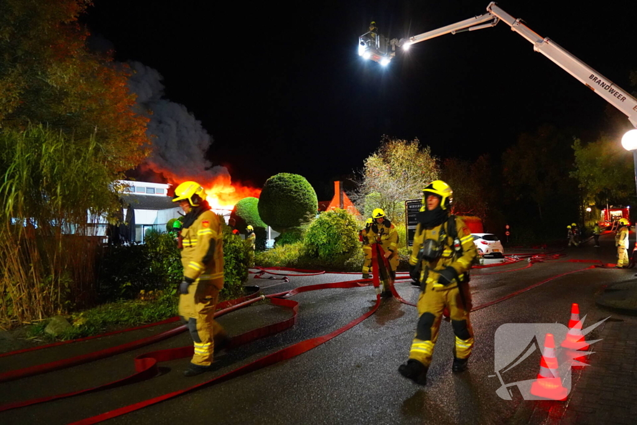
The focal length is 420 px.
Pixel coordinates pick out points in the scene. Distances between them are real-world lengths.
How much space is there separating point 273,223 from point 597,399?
18591 millimetres

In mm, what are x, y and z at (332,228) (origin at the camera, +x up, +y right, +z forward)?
(-561, 485, 14461)

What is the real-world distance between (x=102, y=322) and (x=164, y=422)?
3627mm

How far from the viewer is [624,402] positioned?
3.49 m

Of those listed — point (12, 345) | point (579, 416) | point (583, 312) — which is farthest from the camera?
point (583, 312)

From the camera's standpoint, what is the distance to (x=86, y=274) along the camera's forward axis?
704cm

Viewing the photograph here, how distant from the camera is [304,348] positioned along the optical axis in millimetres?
5141

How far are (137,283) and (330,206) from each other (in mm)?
17483

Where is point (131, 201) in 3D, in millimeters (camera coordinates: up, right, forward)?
(547, -9126, 20359)

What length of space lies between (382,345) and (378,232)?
3.39 m

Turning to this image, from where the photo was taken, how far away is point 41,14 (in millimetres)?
8773

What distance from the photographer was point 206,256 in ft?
14.1

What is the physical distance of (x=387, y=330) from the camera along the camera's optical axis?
6031 mm

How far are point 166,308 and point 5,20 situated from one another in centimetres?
681

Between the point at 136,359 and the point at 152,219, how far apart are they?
72.0 feet

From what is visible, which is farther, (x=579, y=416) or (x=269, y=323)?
(x=269, y=323)

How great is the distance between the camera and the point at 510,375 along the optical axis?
4188 millimetres

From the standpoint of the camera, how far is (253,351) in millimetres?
5176

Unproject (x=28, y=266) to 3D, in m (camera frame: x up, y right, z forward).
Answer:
(-0.79, -4.28, 6.14)

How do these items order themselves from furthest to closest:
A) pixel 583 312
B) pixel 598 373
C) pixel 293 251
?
1. pixel 293 251
2. pixel 583 312
3. pixel 598 373

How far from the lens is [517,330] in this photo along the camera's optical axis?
6.00m

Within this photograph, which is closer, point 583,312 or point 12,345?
point 12,345

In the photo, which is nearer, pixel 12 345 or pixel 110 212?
pixel 12 345
